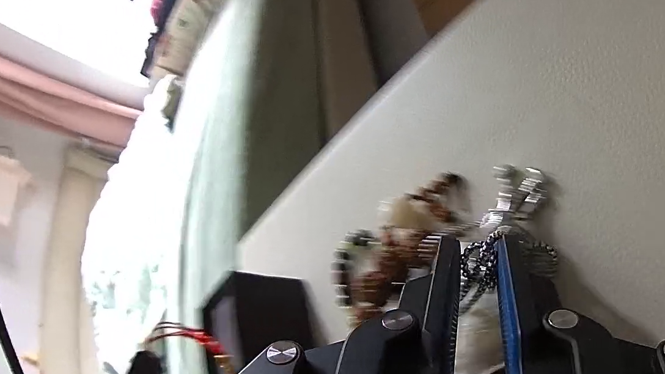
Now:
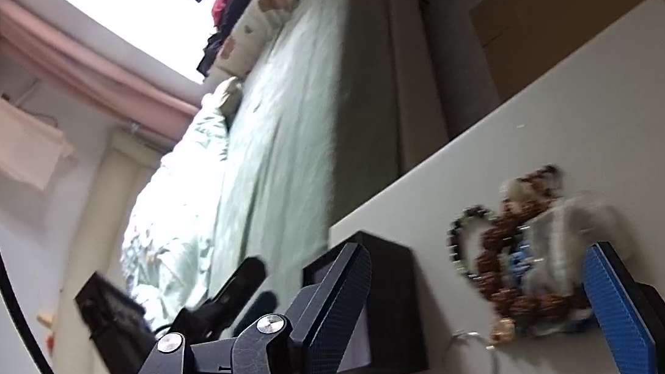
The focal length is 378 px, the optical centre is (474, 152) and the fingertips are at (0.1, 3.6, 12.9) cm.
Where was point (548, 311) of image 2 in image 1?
out of view
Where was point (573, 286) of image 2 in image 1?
out of view
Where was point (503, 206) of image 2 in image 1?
[385, 235]
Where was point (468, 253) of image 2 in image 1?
[359, 296]
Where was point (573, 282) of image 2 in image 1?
out of view
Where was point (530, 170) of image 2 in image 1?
[424, 180]
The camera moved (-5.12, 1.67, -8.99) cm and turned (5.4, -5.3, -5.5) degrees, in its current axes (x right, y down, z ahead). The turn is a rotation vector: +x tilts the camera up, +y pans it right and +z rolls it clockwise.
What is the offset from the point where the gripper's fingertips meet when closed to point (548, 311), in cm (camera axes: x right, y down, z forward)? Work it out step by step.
Match in image 1: out of view, so can't triangulate
Depth ≈ 19.5 cm
Right of the camera ≈ 4.2 cm
Down from the camera ≈ 8.9 cm
From the fingertips = (right, down, depth) - fingertips = (4.2, 8.9, 19.5) - (0.1, 3.6, 12.9) = (4.1, 5.3, 6.6) cm
Between the fingers? no
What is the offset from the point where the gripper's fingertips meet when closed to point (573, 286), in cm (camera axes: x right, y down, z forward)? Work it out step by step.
Match in image 1: out of view, so can't triangulate
Depth ≈ 19.2 cm
Right of the camera ≈ 5.4 cm
Down from the camera ≈ 7.3 cm
From the fingertips = (right, down, depth) - fingertips = (5.4, 7.3, 19.2) - (0.1, 3.6, 12.9) = (5.3, 3.7, 6.3) cm
Between the fingers? no
